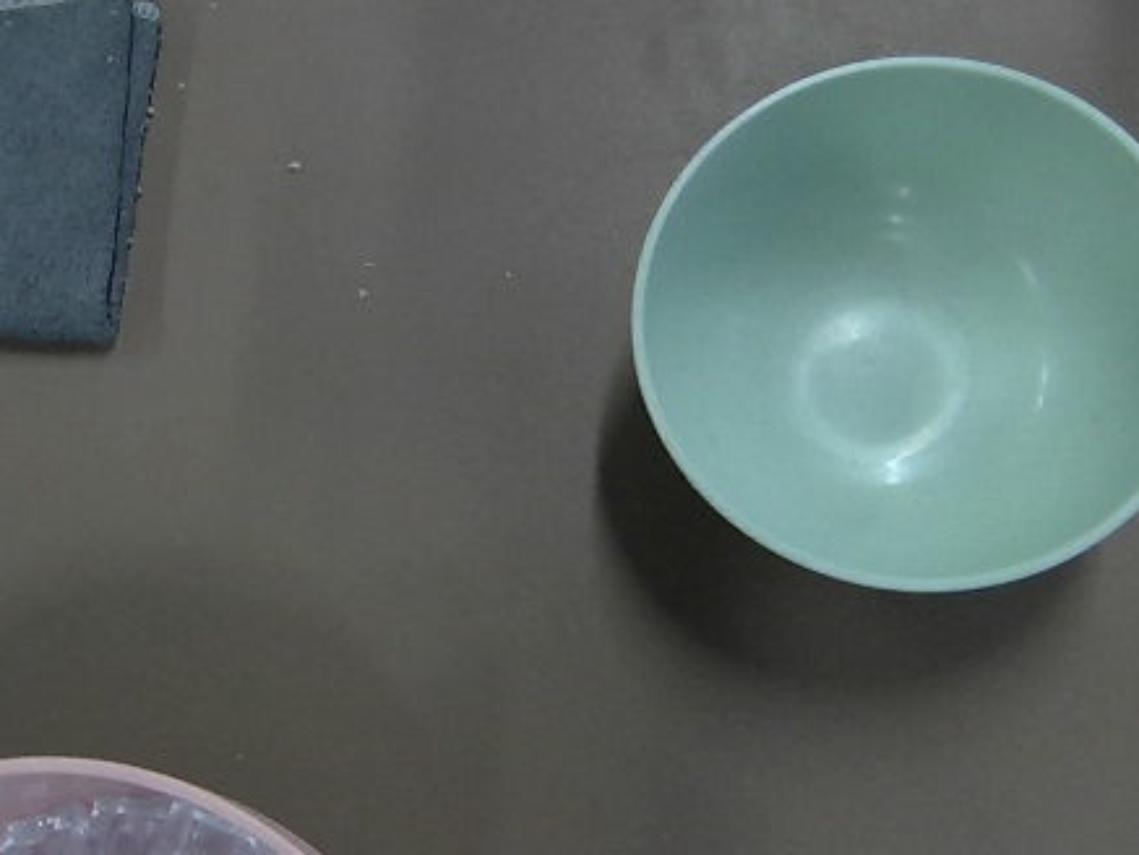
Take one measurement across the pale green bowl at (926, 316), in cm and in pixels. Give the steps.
Real size ~ 13.5 cm
Edge pixels: (925, 58), (925, 590)
Apparent size = 590 - 58 = 532 px
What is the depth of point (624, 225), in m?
0.370
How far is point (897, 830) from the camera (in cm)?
32.9
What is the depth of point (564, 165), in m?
0.376
